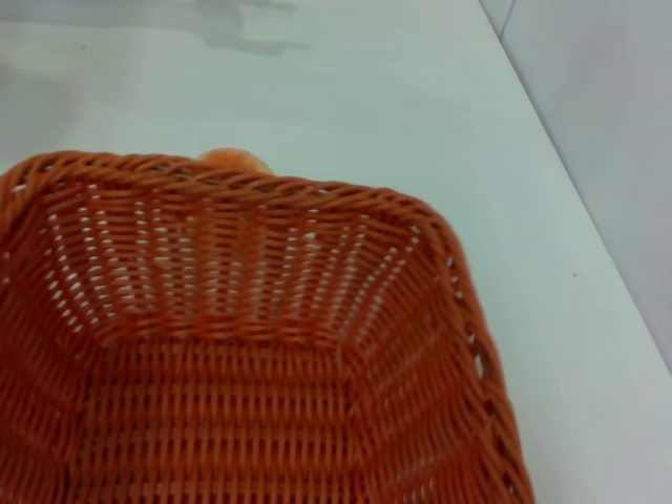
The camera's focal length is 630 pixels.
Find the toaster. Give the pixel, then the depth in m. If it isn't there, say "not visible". not visible
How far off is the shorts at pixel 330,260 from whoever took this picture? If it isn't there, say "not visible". not visible
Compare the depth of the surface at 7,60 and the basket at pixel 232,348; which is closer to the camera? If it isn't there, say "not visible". The basket at pixel 232,348
